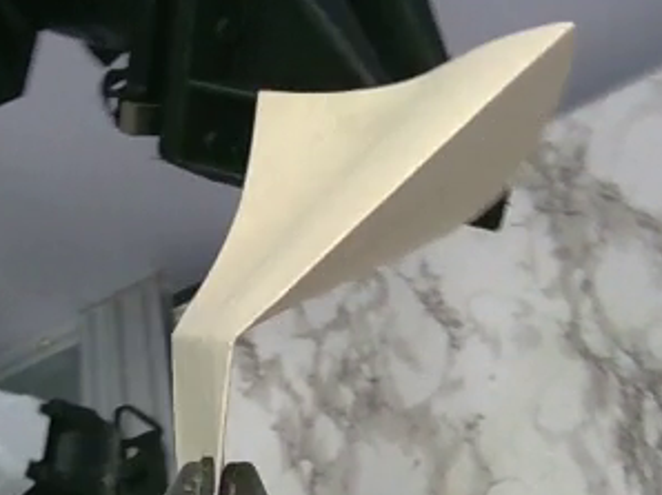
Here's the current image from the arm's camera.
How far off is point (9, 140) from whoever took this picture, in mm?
Estimated at 732mm.
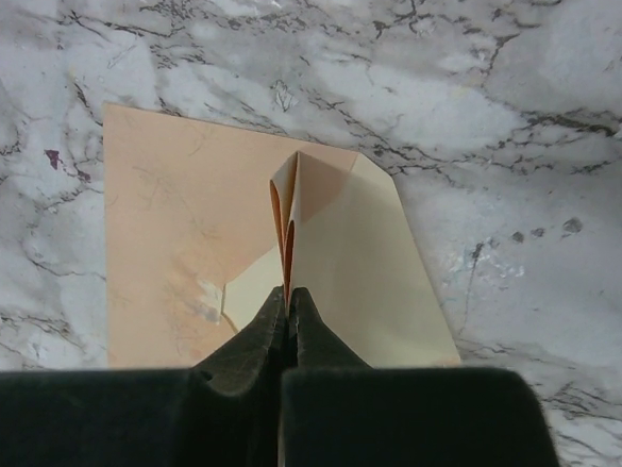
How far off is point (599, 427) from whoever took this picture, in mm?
Estimated at 185mm.
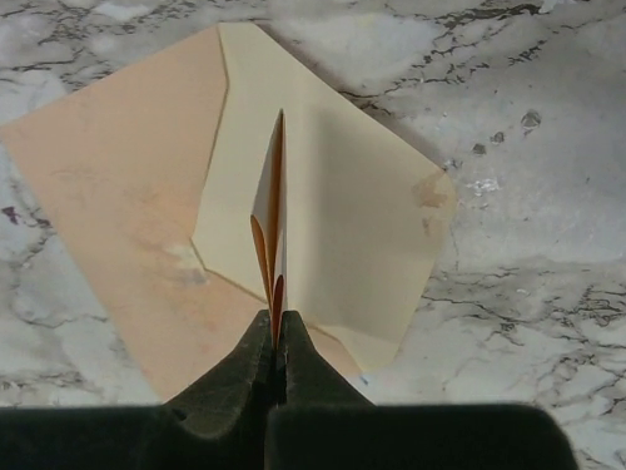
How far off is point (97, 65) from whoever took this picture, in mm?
Estimated at 191mm.
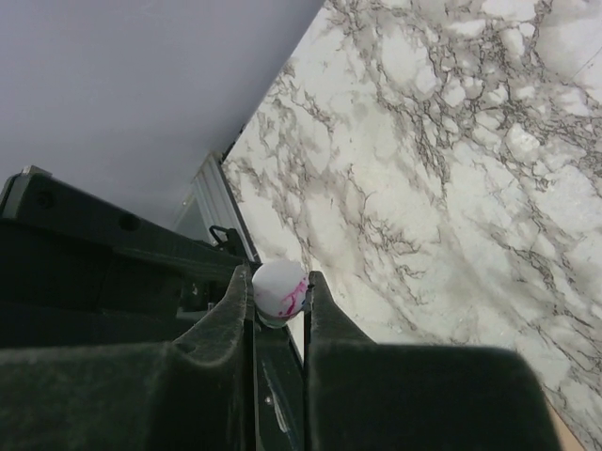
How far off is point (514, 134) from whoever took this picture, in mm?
Estimated at 339mm.
